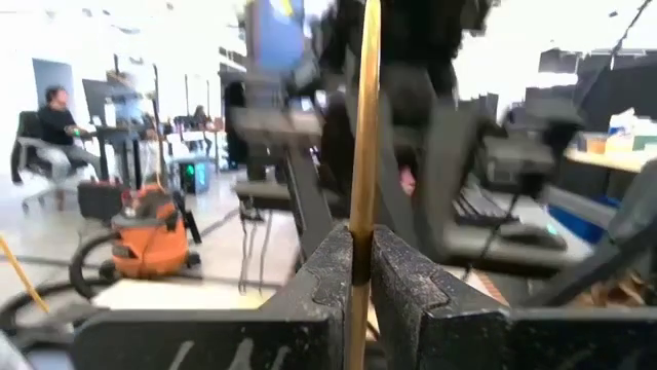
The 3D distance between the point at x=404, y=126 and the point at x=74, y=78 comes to 4.80 m.
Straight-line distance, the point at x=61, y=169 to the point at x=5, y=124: 0.71 m.
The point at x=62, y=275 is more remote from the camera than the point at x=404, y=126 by 2.04 m.
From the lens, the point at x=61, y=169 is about 3.53 m away.
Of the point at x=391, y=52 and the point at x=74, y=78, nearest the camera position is the point at x=391, y=52.
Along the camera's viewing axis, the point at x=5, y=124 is 3.47 m out.
